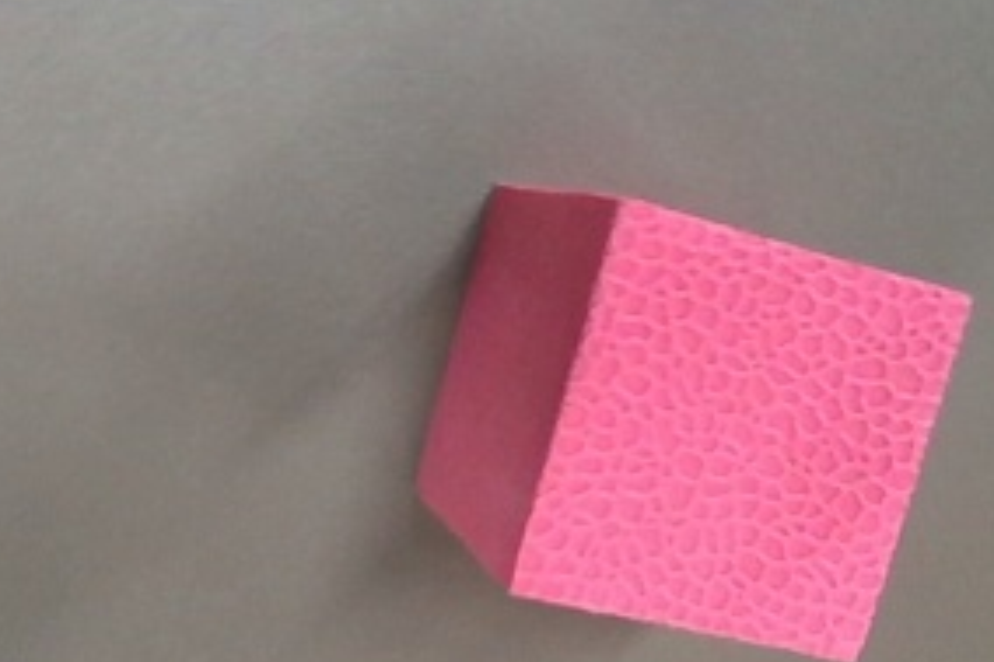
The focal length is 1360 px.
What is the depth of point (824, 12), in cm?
25.7
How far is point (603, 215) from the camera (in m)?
0.20
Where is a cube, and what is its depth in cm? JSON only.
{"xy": [680, 422], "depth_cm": 20.1}
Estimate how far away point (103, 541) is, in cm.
24.8
